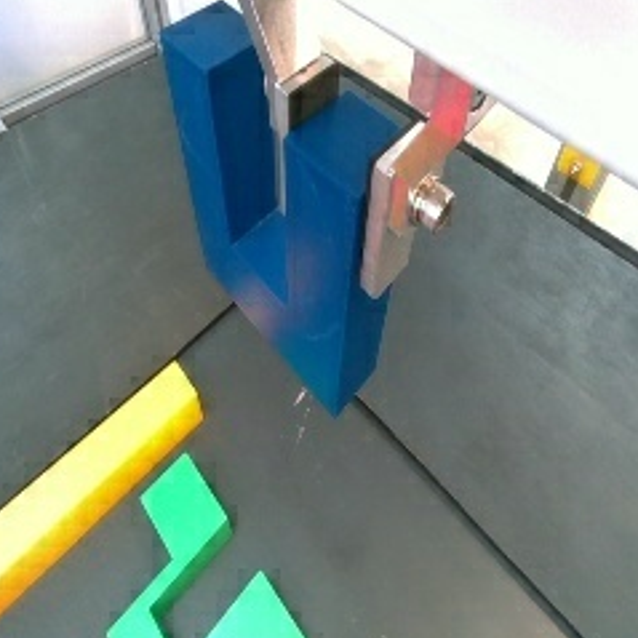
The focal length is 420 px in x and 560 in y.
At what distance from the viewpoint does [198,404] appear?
1.285 feet

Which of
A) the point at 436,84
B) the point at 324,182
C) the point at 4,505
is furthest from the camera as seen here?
the point at 4,505

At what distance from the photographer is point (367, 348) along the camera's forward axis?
0.609ft

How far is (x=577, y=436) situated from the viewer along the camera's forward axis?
32.8 cm

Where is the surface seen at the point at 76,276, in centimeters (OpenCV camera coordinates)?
(-22.7, -3.0, 38.6)

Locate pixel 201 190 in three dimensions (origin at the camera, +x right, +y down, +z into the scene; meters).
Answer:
(-0.057, -0.047, 0.202)

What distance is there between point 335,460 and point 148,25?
0.761m

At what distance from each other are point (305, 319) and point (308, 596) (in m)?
0.231

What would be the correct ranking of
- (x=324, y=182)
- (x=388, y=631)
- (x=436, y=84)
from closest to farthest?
(x=436, y=84), (x=324, y=182), (x=388, y=631)

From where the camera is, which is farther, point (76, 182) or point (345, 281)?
point (76, 182)

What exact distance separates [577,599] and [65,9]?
0.936m

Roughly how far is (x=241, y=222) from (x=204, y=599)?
0.812 ft

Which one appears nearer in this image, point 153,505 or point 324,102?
point 324,102

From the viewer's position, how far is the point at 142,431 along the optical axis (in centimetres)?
36.2

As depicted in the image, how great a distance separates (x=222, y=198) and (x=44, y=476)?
27.3 cm

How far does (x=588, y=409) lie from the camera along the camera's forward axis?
1.074ft

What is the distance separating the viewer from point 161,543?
352 millimetres

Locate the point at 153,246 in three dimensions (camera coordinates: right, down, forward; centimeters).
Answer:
(-16.9, -5.5, 42.4)

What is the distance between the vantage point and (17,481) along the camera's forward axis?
364 mm

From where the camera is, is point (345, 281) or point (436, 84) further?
point (345, 281)

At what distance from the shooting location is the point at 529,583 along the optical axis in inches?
13.61

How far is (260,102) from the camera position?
179mm

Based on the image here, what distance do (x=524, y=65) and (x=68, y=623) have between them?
15.80 inches
